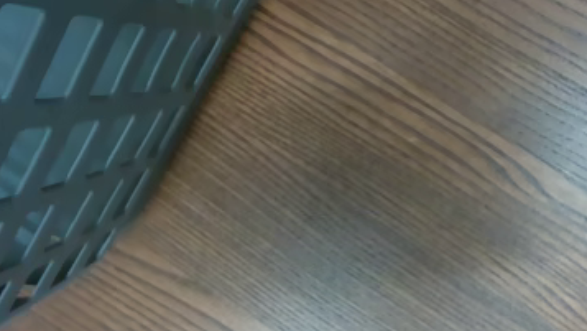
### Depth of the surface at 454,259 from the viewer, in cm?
27.2

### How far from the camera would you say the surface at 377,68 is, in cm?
27.5

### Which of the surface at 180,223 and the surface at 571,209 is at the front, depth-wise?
surface at 571,209

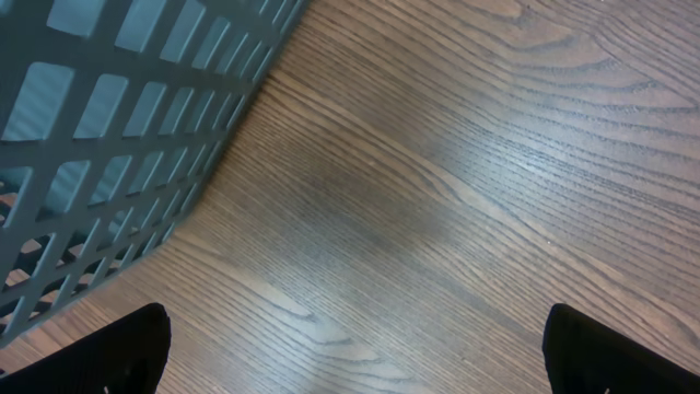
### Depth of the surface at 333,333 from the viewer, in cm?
30.8

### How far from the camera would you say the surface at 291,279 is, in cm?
30.7

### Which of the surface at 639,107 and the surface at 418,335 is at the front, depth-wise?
surface at 639,107

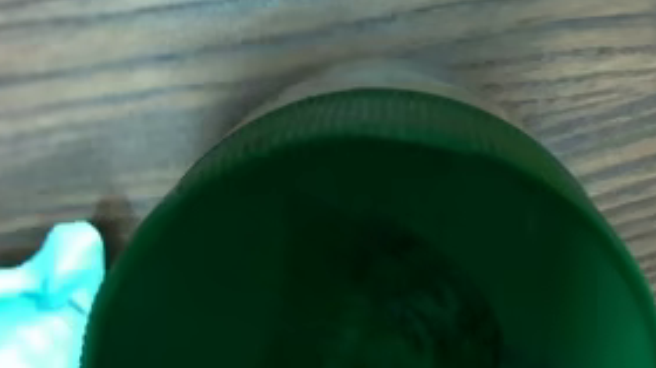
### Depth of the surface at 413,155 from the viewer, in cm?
7.8

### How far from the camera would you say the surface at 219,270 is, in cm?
8.1

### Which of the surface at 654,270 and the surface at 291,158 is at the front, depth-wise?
surface at 291,158

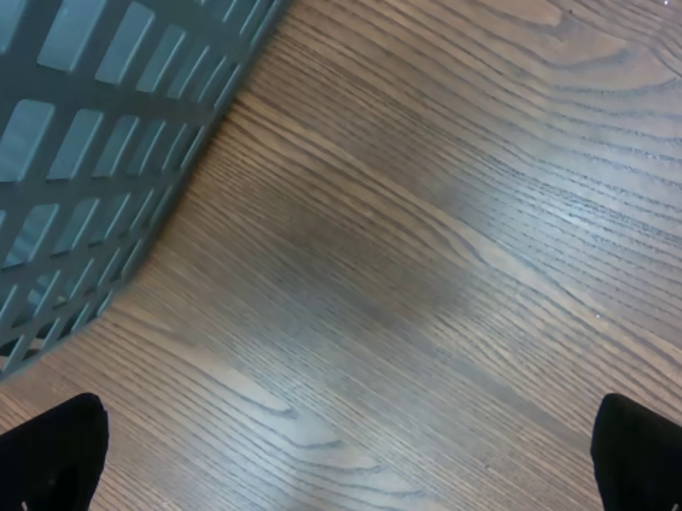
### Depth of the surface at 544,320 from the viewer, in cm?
27.1

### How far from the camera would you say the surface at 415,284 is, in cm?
28.0

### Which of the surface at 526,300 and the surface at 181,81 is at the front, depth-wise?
surface at 181,81

